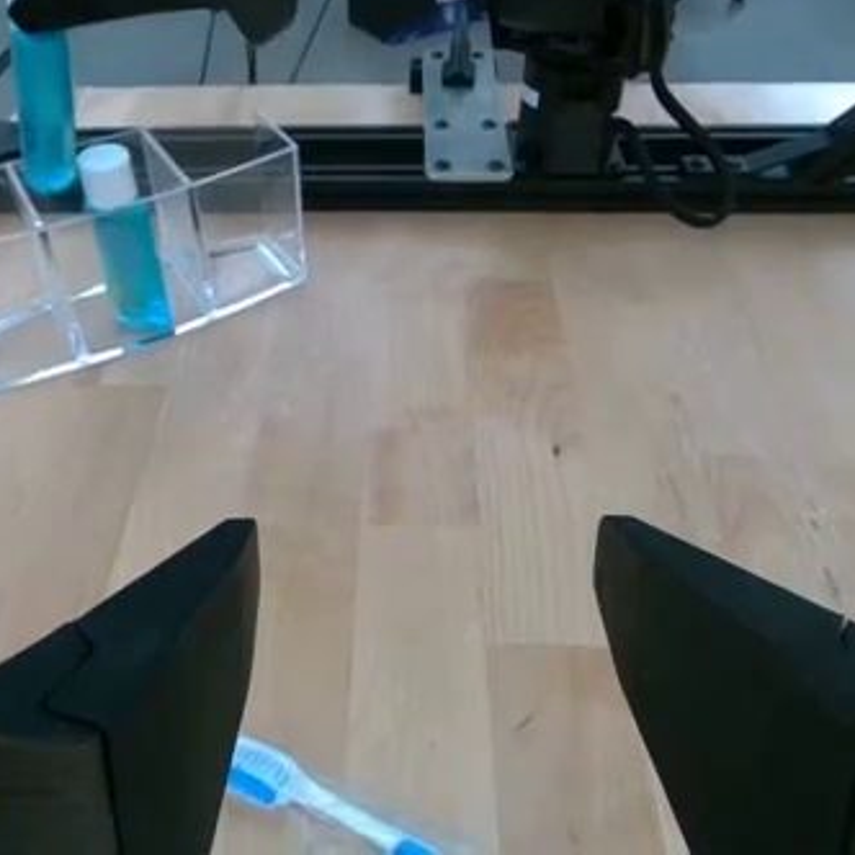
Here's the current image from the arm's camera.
If this image were projected onto a see-through screen, is the white cap at column 101, row 160 on the left or right for viewers behind the screen?
A: right
B: left
=> A
Of two statements, 'the white cap at column 101, row 160 is left of the centre' and 'the white cap at column 101, row 160 is right of the centre', which is true, the second or the first?
A: the first
B: the second
=> A
Could a small leftward step, from the camera's view, help line the gripper up with the blue bottle at column 124, row 222?
A: yes
B: no
=> A
